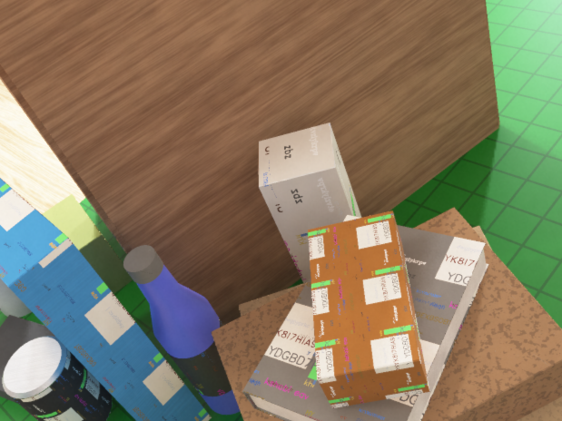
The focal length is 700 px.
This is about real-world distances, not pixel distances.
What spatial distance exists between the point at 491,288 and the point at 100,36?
0.382 m

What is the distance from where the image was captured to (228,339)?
2.083 ft

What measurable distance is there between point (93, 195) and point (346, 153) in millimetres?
289

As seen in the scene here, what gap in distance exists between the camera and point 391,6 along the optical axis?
0.714 metres

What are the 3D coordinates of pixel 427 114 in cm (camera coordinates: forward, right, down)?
(82.4, 17.2, -11.3)

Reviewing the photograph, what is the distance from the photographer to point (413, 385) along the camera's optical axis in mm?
501

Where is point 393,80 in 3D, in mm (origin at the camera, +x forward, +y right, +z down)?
(766, 123, -142)

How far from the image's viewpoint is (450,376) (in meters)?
0.545

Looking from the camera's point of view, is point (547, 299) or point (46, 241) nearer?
point (46, 241)

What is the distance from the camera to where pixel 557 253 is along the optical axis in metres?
0.756

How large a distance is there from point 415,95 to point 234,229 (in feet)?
0.844

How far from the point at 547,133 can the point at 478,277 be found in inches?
14.46

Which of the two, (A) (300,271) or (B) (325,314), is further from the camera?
(A) (300,271)

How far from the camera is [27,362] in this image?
0.733 metres

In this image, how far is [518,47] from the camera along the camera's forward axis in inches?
39.82

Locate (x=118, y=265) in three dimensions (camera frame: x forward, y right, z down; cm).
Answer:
(90.3, -20.9, 7.1)

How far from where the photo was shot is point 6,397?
2.779ft

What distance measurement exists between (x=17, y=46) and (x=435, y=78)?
1.521ft

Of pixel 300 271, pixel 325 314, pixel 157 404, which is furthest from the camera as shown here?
pixel 300 271

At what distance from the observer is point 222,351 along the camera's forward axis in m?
0.628

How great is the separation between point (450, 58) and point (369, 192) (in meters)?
0.179

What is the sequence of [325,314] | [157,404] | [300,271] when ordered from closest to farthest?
[325,314]
[157,404]
[300,271]
